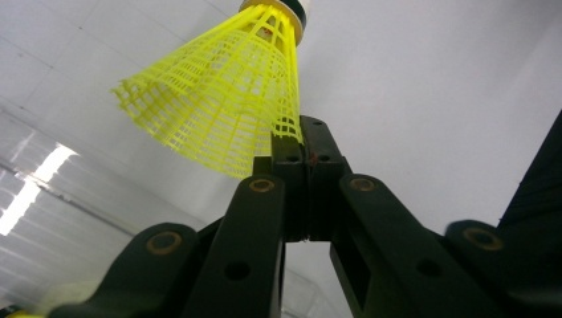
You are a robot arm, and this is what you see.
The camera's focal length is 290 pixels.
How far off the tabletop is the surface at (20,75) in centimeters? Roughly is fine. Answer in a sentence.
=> It's 0 cm up.
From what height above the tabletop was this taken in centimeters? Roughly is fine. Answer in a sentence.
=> It's 20 cm up.
